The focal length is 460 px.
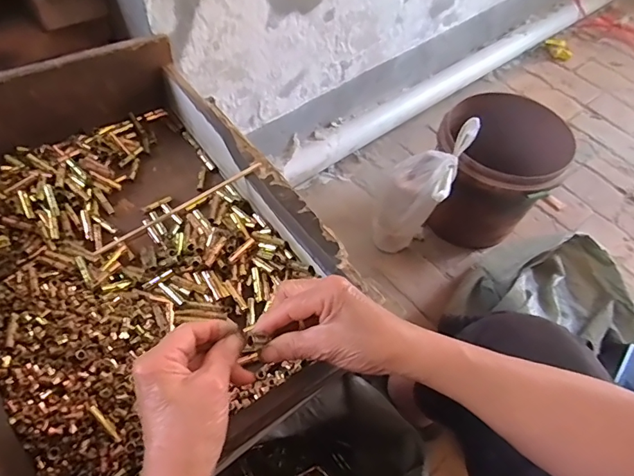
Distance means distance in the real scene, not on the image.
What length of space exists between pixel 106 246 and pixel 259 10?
1.669ft

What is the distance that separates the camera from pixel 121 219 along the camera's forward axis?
0.550 m

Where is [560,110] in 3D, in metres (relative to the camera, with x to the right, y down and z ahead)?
(0.728, -0.380, 1.415)

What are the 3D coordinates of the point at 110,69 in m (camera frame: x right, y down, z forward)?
(-0.267, -0.217, 0.585)

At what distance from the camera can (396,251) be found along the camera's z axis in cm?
107.1

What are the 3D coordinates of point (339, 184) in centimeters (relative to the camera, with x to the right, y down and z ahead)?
(5.4, -13.3, 116.2)

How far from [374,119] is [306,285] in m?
0.885

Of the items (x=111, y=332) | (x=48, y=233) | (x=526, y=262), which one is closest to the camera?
(x=111, y=332)

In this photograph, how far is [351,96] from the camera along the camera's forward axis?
118.3 cm

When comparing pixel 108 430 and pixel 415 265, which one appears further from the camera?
pixel 415 265

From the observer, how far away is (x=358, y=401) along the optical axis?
623 mm

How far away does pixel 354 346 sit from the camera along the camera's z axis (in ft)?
1.154

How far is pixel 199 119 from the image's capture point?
590 millimetres

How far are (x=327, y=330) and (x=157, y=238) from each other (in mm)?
275

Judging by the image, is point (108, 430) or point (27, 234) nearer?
point (108, 430)

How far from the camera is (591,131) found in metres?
1.349

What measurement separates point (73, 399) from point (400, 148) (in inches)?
40.81

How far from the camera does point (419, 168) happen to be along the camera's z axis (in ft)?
2.950

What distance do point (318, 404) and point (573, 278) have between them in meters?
0.522

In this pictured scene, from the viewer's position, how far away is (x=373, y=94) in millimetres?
1233

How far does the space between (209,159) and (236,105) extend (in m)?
0.328

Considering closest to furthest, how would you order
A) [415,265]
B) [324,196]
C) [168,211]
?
[168,211]
[415,265]
[324,196]

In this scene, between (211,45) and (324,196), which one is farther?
(324,196)
